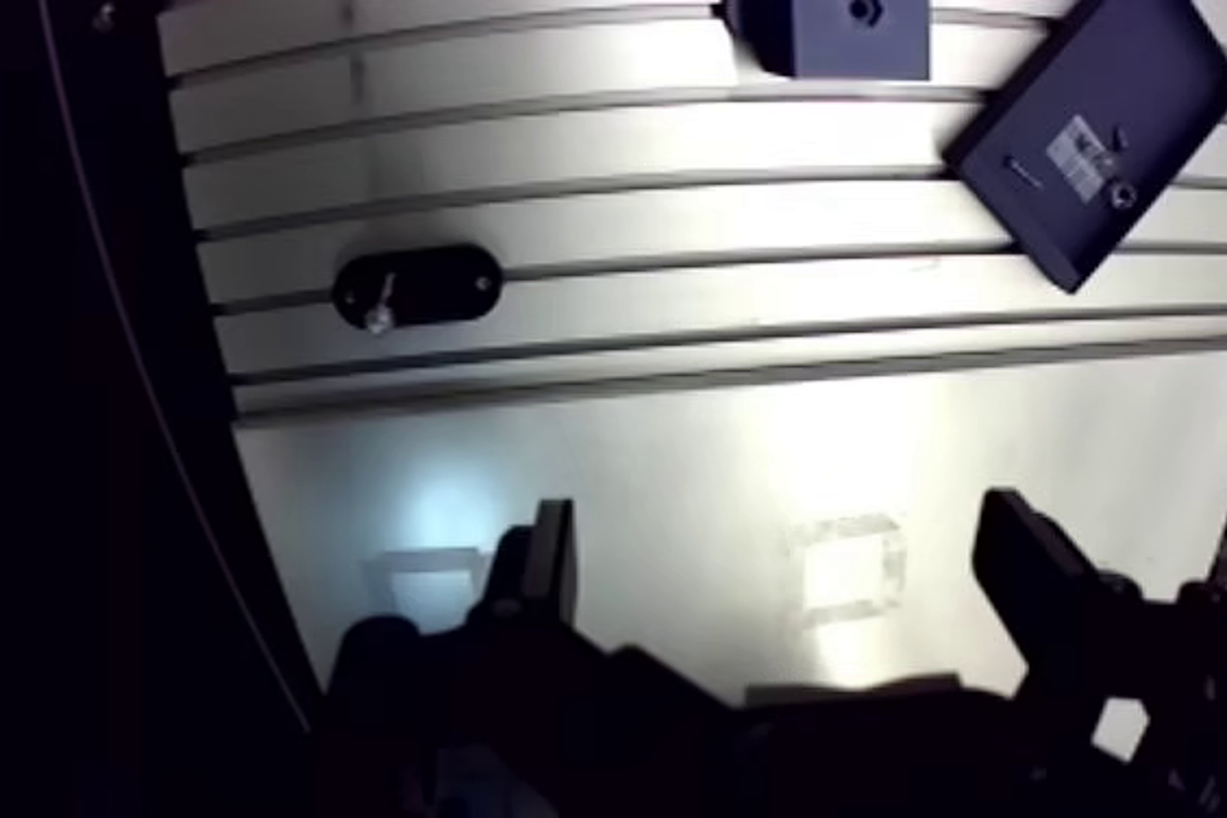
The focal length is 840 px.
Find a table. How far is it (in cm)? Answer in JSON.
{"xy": [651, 444], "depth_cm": 53.8}
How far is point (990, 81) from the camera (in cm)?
45.4
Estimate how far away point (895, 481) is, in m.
0.564
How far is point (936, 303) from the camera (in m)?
0.519
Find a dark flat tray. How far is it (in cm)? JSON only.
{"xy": [1162, 90], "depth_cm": 45.1}
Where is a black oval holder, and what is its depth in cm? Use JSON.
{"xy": [416, 286], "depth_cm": 47.8}
